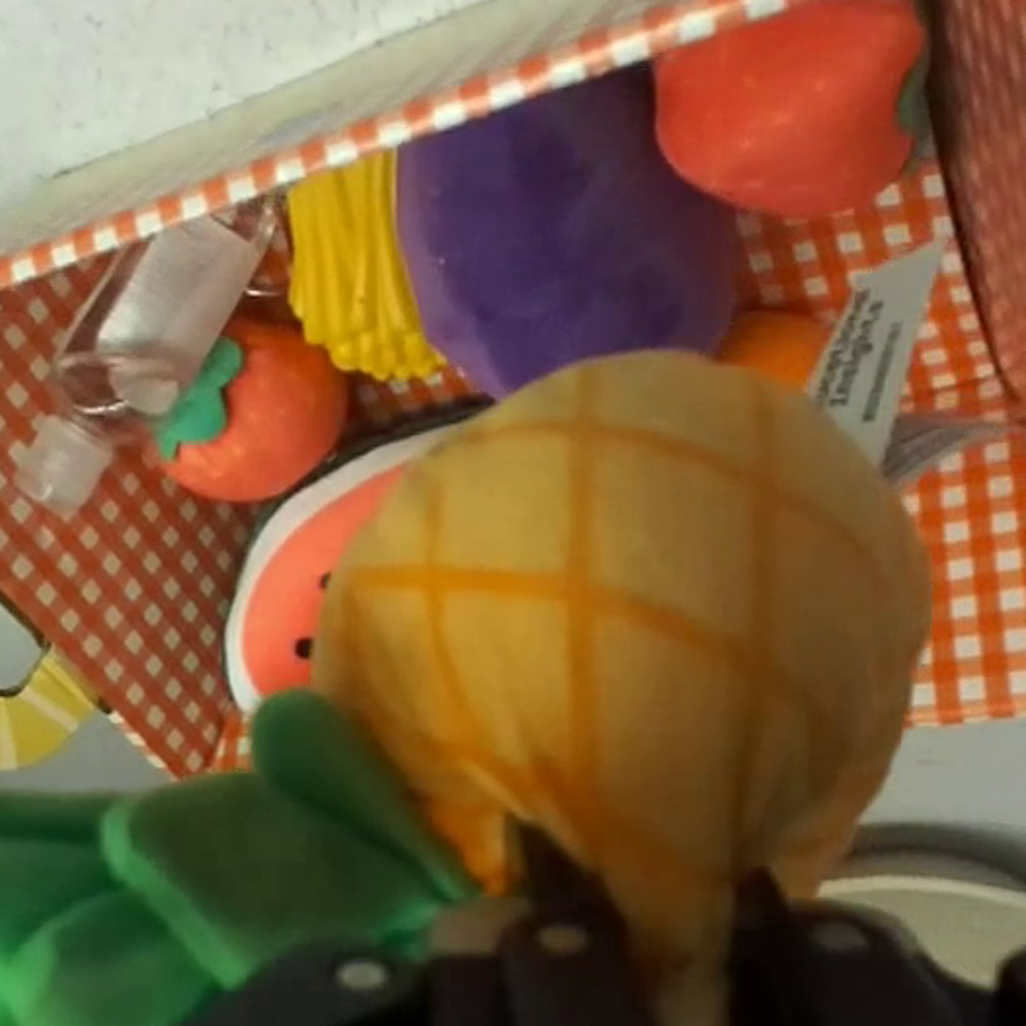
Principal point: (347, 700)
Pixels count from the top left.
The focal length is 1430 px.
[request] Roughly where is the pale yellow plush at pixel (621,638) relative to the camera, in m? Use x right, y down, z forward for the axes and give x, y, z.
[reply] (0.028, -0.006, 0.147)
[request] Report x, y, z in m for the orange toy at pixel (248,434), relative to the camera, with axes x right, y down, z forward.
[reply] (-0.025, -0.069, 0.376)
